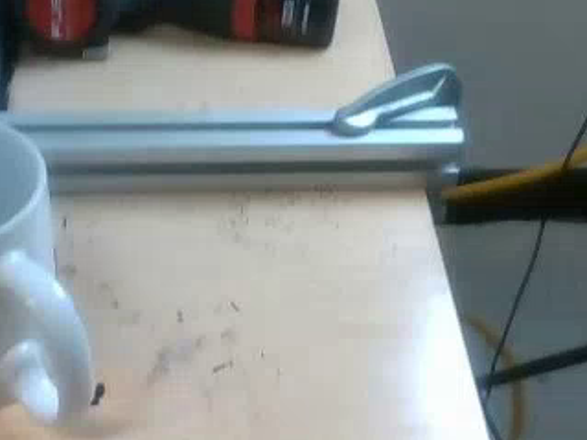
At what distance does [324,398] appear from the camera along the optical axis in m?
0.475

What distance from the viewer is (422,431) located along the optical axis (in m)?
0.465

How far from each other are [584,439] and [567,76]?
463 millimetres

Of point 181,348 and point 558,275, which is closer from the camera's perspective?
point 181,348

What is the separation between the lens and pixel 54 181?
1.845ft

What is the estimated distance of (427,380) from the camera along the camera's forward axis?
48.7cm

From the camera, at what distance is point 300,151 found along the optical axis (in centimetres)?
56.5

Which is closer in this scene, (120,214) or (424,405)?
(424,405)

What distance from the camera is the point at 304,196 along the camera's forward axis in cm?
57.5

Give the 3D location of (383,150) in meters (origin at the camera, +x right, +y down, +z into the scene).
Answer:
(0.045, -0.035, 0.569)

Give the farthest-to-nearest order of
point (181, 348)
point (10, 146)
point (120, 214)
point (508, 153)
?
1. point (508, 153)
2. point (120, 214)
3. point (181, 348)
4. point (10, 146)

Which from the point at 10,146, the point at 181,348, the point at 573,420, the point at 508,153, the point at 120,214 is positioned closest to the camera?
the point at 10,146

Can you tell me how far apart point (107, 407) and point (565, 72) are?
3.724 feet

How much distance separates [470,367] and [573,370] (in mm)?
1037

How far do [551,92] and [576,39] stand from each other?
0.083m

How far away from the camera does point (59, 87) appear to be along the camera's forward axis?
633mm

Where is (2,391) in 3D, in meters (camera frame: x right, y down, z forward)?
(-0.119, 0.070, 0.454)

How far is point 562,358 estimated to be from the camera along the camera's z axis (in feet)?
4.113

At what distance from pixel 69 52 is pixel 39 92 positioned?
41 mm

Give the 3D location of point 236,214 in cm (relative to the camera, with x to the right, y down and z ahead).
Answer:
(-2.8, -0.3, 56.1)

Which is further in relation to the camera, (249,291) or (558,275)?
(558,275)

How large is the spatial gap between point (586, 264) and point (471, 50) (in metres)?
0.396

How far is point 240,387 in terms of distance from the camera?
0.477 metres
